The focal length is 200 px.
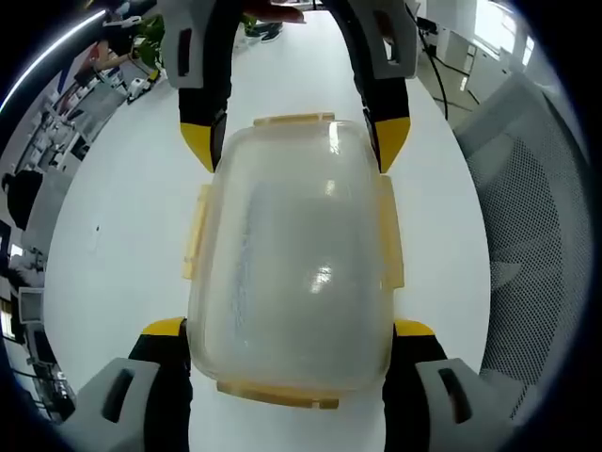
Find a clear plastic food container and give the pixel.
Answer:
(292,254)

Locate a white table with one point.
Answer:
(122, 217)

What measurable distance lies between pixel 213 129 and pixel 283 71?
33.2 centimetres

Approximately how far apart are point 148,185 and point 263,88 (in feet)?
0.84

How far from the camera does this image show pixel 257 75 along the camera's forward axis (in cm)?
31.8

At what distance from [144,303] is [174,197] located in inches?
5.58

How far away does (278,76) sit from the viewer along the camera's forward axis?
0.30 meters

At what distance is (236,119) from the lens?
10.26 inches

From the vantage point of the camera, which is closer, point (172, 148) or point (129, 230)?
point (129, 230)

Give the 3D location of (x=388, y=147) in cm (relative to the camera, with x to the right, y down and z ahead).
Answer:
(5.2, -4.6, 9.9)

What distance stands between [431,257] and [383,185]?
89 mm

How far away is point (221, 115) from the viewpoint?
0.10 meters

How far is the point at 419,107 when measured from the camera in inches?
8.75

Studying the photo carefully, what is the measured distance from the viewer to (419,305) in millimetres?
137

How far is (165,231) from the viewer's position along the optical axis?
0.676ft

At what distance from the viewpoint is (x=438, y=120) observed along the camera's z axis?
0.686ft

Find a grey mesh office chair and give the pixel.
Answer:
(531, 235)

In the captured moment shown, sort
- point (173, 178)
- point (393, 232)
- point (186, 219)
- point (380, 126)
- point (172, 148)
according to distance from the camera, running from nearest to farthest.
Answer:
point (380, 126) < point (393, 232) < point (186, 219) < point (173, 178) < point (172, 148)

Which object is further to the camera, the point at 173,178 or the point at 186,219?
the point at 173,178

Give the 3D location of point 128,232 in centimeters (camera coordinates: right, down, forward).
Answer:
(-25.6, 0.7, 22.1)
